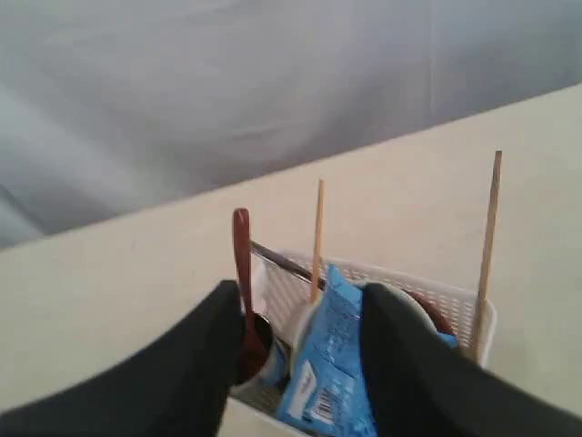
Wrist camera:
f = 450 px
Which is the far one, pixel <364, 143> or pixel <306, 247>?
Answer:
pixel <364, 143>
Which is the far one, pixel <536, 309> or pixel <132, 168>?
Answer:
pixel <132, 168>
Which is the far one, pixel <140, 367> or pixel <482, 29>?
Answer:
pixel <482, 29>
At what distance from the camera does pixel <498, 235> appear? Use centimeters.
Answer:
47.7 centimeters
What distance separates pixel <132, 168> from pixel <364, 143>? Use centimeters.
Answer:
50.3 centimeters
